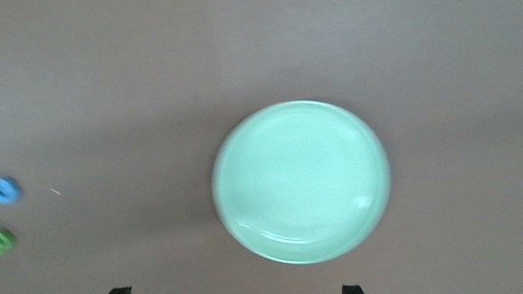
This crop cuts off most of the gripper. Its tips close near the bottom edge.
Work out where to send the fingers, relative to themselves, to reach the mint plate at pixel x=301, y=182. Measure in centimetres. Answer: To touch the mint plate at pixel x=301, y=182, the robot must shift its gripper 6.4 centimetres to the right, 0.5 centimetres up and 27.0 centimetres forward.
